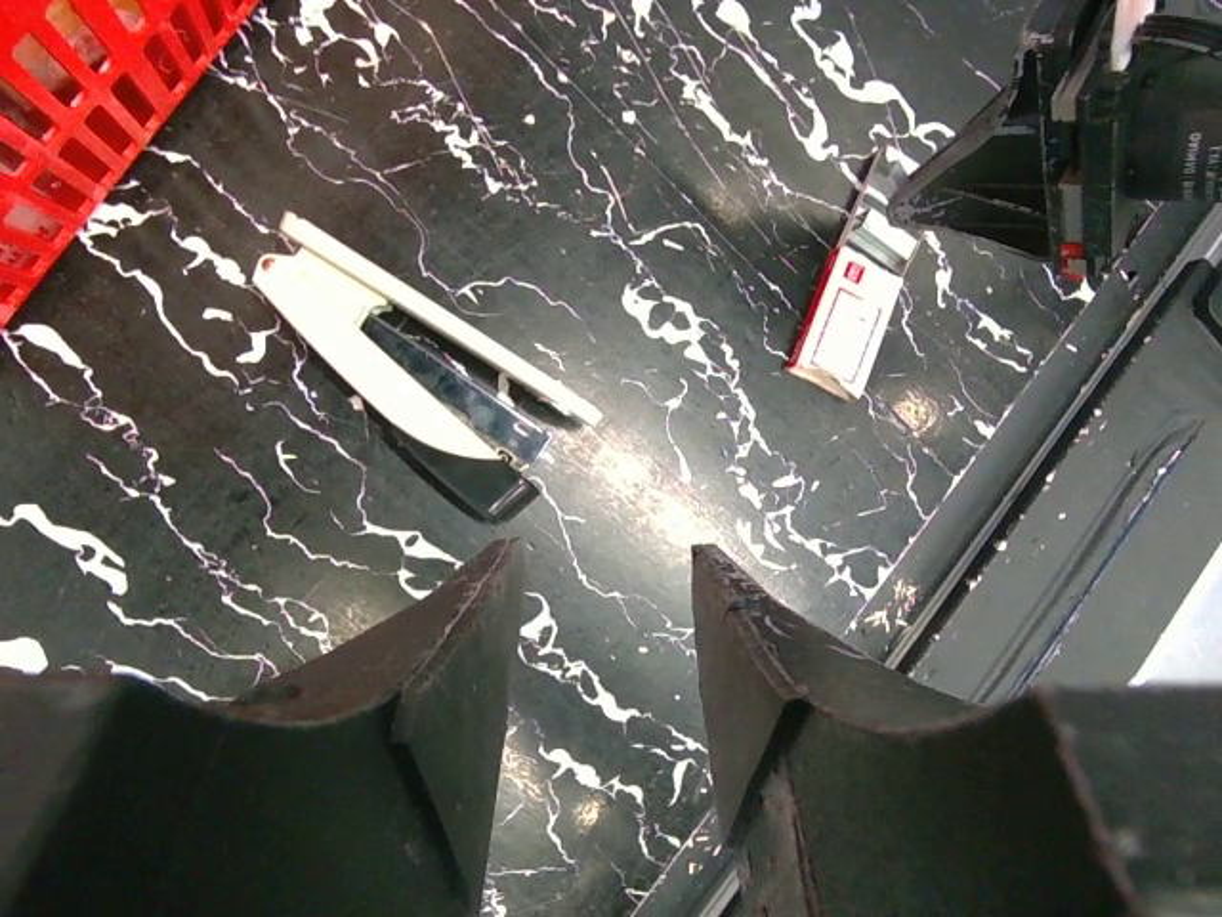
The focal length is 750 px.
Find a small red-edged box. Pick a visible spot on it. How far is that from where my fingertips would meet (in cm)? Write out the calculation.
Where the fingertips would meet: pixel (604, 562), depth ≈ 14.9 cm
Small red-edged box: pixel (833, 358), depth ≈ 37.4 cm
Ahead = object depth − fingertip depth = 37.4 − 14.9 = 22.5 cm
Right of the fingertips ≈ 11.2 cm
Down from the fingertips ≈ -7.3 cm
Total distance = √(ahead² + right² + down²) = √(22.5² + 11.2² + (-7.3)²) = 26.2 cm
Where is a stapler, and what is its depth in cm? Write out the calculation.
Pixel: (375, 329)
Opposite edges: (254, 280), (535, 461)
Apparent size = √((535 − 254)² + (461 − 280)²) = 334 px
Real size ≈ 13.6 cm
Distance from the camera = focal length × real size / apparent size = 750 × 13.6 / 334 = 30.5 cm
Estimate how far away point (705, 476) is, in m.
0.369
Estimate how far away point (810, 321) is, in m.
0.375
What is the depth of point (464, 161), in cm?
34.2
